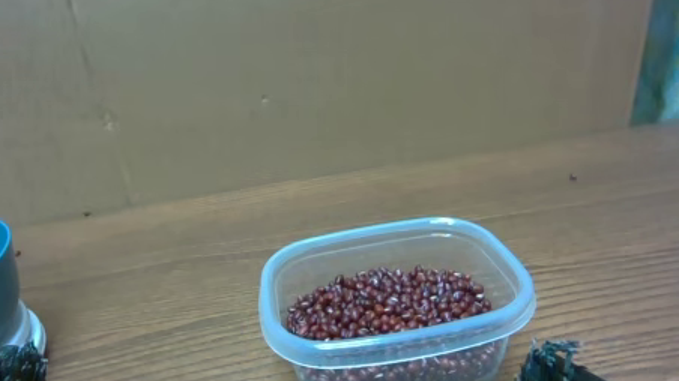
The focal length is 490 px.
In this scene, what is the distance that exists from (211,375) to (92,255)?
251 millimetres

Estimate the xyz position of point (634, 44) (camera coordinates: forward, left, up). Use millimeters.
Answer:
(641, -359, 180)

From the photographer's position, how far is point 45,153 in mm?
562

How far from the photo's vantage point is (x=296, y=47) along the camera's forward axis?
56.6cm

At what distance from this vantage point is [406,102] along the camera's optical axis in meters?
0.618

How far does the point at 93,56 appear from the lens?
52.7 cm

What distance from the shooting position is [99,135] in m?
0.566

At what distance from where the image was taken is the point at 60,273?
478 mm

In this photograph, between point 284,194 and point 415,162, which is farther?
point 415,162

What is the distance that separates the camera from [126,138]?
573mm

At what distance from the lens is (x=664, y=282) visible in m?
0.395

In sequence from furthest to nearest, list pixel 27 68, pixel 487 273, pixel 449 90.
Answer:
pixel 449 90, pixel 27 68, pixel 487 273

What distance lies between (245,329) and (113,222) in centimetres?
28.8

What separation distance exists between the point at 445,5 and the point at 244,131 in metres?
0.277

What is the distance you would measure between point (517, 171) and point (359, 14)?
0.258 metres

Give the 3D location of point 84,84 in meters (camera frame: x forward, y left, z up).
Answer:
(0.539, 0.297, 0.124)

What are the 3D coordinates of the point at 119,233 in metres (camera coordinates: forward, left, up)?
(0.546, 0.258, -0.050)

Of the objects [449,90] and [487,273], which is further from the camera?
[449,90]

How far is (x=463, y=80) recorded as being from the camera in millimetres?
620

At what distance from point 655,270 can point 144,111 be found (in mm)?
527

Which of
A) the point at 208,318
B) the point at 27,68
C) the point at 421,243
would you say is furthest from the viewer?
the point at 27,68

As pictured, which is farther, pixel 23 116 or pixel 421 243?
pixel 23 116

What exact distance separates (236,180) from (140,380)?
1.052 ft
